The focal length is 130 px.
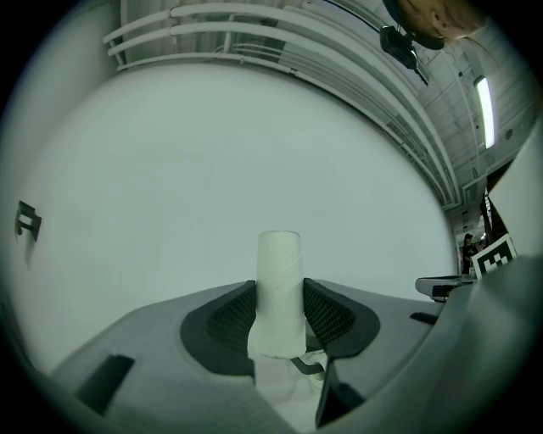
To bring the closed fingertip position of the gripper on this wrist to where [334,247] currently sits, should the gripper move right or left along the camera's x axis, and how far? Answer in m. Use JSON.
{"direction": "right", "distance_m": 0.151}

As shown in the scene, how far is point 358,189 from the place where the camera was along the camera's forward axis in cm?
41.3

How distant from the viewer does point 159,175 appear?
23.8 cm

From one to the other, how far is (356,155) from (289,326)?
26.11 inches

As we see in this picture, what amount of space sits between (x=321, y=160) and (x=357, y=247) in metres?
0.301

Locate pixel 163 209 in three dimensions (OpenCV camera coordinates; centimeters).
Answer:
(-23.4, -1.4, 22.2)

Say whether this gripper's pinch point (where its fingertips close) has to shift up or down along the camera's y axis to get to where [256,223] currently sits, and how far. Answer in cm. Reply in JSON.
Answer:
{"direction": "up", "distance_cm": 3.9}

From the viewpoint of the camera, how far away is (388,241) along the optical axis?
0.389m

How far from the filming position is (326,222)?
1.068 ft

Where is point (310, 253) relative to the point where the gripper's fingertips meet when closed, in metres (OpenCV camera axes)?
(0.077, 0.035, 0.178)

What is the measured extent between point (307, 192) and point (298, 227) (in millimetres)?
104

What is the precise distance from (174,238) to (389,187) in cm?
86.6

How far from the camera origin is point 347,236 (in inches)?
13.16

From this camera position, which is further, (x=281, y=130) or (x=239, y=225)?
(x=281, y=130)

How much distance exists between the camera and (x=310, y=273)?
0.275 m

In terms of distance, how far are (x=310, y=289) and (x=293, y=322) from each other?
3.7cm

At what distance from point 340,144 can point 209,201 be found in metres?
0.562

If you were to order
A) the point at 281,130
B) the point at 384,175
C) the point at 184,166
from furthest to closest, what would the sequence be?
1. the point at 384,175
2. the point at 281,130
3. the point at 184,166

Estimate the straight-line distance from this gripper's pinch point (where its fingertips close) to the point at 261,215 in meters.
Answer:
0.183

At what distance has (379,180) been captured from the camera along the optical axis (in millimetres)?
495

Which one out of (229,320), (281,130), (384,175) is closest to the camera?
(229,320)

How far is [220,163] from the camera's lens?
0.953 ft

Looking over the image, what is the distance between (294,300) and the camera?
99mm

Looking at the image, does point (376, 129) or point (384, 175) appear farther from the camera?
point (376, 129)

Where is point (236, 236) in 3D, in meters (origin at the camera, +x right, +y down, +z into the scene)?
(-0.076, 0.040, 0.253)

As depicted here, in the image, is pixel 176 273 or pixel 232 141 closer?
pixel 176 273

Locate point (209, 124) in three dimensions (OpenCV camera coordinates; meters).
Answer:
(-0.199, -0.289, 0.324)
